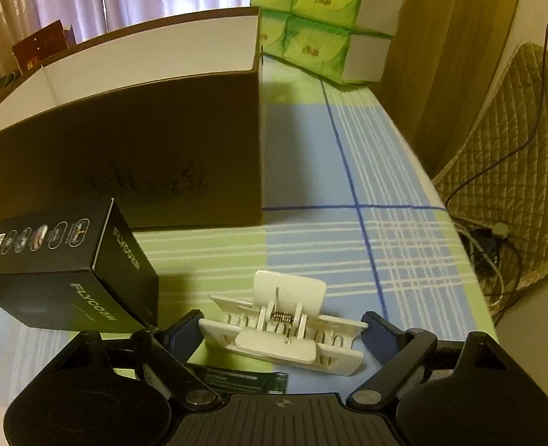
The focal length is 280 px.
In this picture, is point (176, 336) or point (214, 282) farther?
point (214, 282)

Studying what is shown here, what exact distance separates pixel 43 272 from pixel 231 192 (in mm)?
124

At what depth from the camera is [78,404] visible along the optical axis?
4.2 cm

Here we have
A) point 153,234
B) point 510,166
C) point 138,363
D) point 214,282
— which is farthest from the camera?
point 510,166

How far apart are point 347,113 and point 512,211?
1.551ft

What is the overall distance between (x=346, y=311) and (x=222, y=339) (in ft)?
0.28

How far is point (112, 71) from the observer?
312 millimetres

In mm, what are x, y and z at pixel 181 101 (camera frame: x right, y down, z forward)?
(-47, -62, 129)

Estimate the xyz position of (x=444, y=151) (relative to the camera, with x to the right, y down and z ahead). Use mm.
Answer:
(515, -230, 739)

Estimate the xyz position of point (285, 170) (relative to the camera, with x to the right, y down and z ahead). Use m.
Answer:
(0.010, -0.047, 0.253)

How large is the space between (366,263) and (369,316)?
78mm

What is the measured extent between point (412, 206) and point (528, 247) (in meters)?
0.45

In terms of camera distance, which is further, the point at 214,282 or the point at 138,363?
the point at 214,282

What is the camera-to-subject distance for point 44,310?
12.9 cm

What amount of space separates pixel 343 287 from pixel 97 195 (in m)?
0.18

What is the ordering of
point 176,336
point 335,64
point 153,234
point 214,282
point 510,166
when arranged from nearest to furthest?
point 176,336
point 214,282
point 153,234
point 335,64
point 510,166

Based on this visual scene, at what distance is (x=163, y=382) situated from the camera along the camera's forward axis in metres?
0.06

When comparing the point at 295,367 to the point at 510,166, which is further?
the point at 510,166

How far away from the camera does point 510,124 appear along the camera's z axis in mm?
451

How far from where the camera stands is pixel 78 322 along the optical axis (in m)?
0.14

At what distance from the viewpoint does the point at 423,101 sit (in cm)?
61.8

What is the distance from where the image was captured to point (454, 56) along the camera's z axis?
0.51 meters

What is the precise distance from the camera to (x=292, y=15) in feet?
1.17
